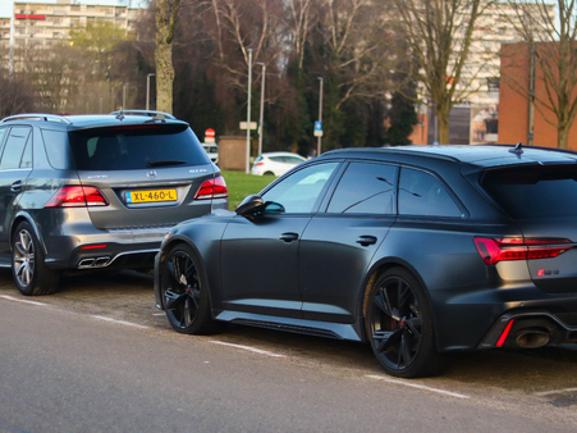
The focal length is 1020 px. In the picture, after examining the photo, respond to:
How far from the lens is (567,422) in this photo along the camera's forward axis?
5.49 metres

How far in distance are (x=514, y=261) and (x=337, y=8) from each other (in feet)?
204

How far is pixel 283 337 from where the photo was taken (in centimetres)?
834

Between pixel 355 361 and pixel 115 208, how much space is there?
12.2ft

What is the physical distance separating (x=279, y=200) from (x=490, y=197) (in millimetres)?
2012

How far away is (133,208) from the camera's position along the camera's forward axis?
10.1 meters

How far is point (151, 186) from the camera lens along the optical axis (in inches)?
403

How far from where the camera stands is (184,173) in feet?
34.3

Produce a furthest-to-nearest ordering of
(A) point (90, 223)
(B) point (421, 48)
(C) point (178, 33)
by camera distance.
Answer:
(C) point (178, 33) → (B) point (421, 48) → (A) point (90, 223)

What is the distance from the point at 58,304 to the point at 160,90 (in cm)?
900

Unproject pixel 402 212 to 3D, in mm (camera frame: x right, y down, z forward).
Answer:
(742, -29, 6661)

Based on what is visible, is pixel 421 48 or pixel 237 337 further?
pixel 421 48

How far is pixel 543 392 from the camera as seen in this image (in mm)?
6269

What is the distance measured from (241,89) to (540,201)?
60.4 m

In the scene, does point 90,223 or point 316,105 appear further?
point 316,105

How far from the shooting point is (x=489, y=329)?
5986mm

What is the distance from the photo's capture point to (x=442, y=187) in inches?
256

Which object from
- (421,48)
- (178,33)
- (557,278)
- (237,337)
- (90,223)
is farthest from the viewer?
(178,33)

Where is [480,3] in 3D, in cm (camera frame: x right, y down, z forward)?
(750, -833, 3984)

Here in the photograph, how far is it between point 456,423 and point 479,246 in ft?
3.67

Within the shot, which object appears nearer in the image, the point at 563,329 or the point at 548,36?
the point at 563,329

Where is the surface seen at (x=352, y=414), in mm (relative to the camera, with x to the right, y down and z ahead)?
(350, 1081, 5614)

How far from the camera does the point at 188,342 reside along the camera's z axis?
26.2 feet
